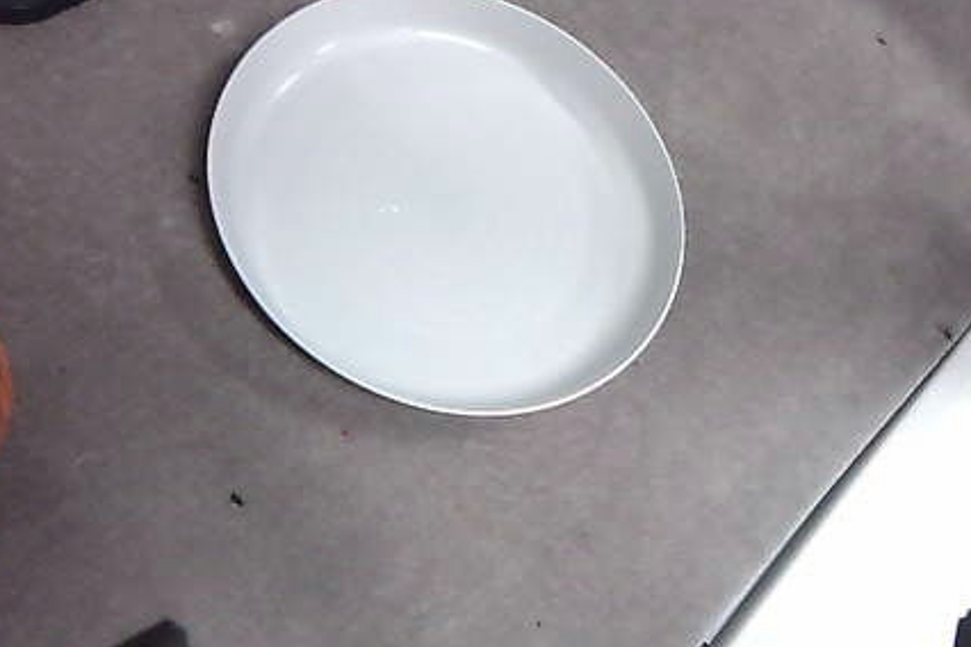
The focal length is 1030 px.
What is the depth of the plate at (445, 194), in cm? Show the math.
Real size ≈ 18.6 cm
Edges: (227, 89), (667, 309)
Size in the image = √((667 − 227)² + (309 − 89)²) = 492 px
Distance from the camera = focal length × real size / size in the image = 1030 × 18.6 / 492 = 38.9 cm
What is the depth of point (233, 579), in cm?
34.2
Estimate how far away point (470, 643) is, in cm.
36.1
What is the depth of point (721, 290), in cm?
44.9
